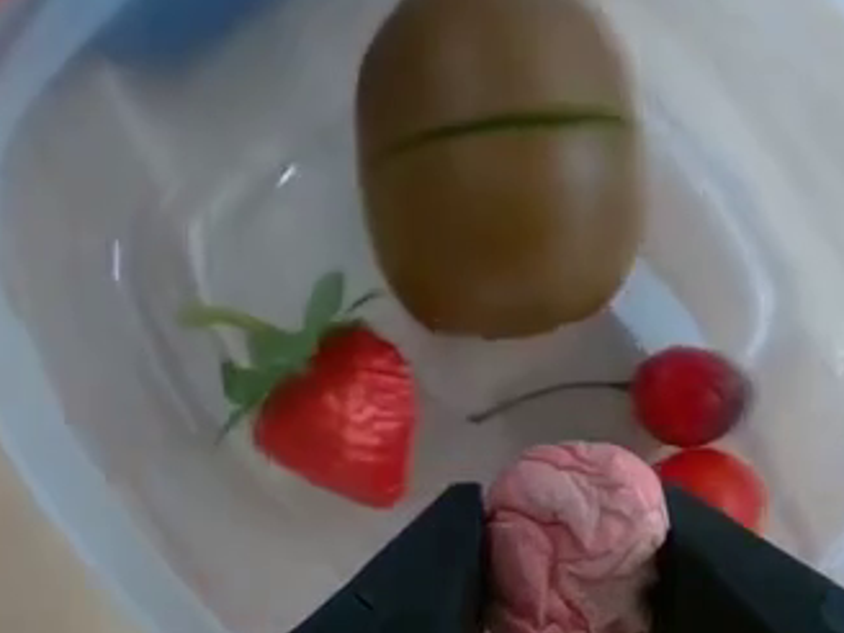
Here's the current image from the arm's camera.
> Looking at the brown kiwi and the red cherry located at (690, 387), which would measure shorter in length if you took a ruler to it?
the red cherry
> Where is the strawberry located at (325, 376) vertically in the frame compared to the brown kiwi, up or down?
down
> With the strawberry located at (325, 376) as the goal, is the required motion of the red cherry to the left or to the right in the image?
left
